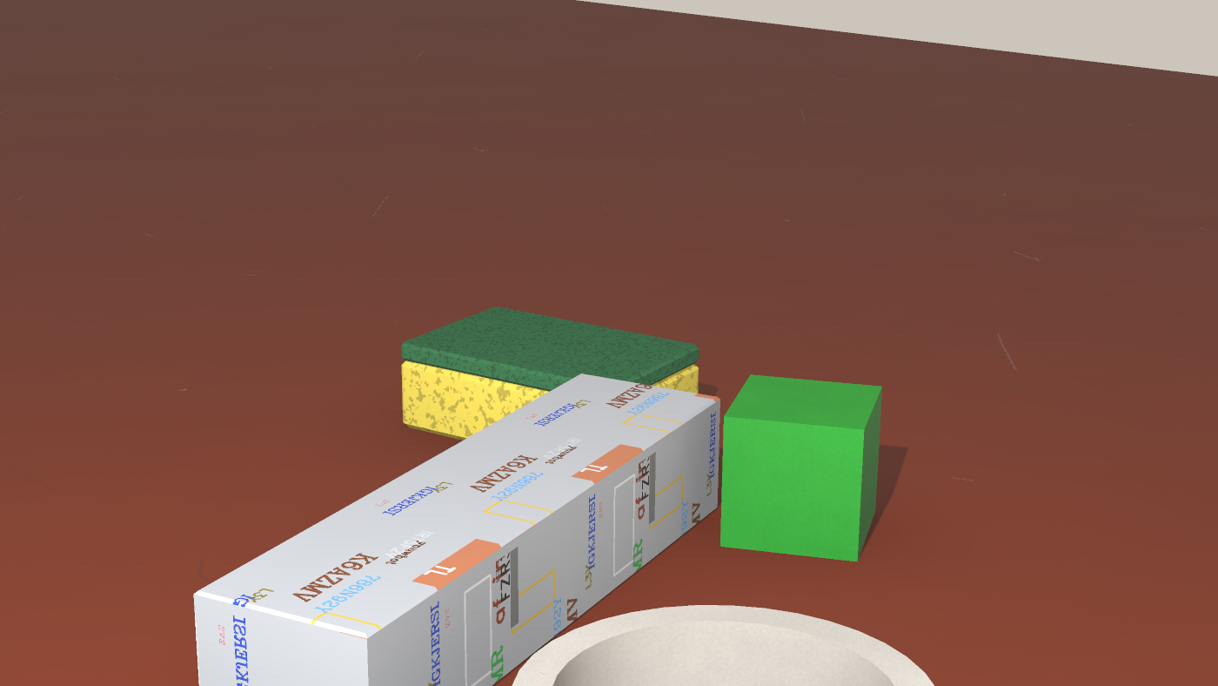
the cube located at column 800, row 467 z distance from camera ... 0.538 metres
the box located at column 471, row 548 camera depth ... 0.457 metres
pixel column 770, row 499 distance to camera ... 0.543 metres
